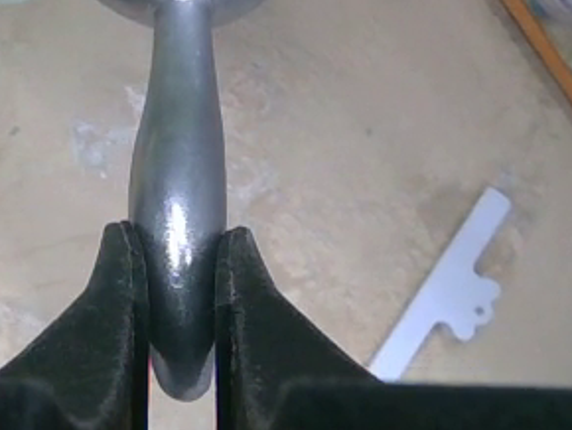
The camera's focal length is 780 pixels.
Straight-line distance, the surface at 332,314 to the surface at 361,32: 18 cm.
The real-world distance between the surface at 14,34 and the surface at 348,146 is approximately 22 cm.
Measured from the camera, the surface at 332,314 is 51 cm away.
